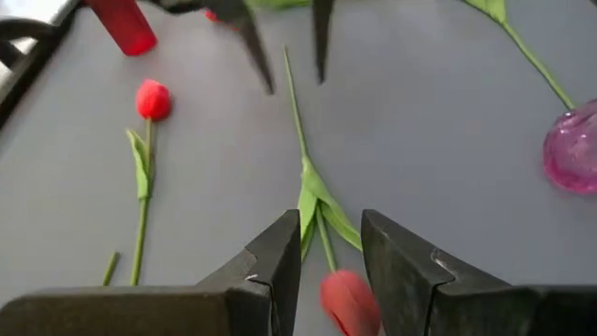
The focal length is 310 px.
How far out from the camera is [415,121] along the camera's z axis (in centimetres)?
29.3

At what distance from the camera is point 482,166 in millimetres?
256

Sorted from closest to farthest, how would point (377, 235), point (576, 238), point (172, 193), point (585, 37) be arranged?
point (377, 235)
point (576, 238)
point (172, 193)
point (585, 37)

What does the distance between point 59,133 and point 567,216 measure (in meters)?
0.505

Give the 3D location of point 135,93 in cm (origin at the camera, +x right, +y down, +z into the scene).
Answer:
(-20.2, -9.3, 38.1)

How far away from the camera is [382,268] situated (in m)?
0.083

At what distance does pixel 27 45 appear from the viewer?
0.459 m

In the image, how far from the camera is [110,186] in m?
0.302

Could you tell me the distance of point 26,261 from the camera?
26.8 centimetres

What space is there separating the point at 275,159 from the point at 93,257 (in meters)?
0.178

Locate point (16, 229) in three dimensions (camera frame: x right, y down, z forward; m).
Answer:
(-0.267, 0.058, 0.290)

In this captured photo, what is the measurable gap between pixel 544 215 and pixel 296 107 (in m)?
0.236

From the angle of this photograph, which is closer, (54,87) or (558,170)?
(558,170)

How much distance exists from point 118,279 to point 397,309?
248 mm

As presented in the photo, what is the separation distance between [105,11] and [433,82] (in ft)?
1.300

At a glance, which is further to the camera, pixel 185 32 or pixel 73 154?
pixel 185 32

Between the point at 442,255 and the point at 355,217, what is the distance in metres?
0.179

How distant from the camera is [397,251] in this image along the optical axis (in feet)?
0.238

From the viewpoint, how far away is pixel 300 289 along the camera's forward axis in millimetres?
222

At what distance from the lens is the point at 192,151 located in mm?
313

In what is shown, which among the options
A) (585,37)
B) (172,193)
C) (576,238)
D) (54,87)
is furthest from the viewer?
(54,87)

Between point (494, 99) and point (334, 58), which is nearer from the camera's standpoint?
point (494, 99)

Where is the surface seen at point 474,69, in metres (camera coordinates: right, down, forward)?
(0.187, -0.105, 0.321)
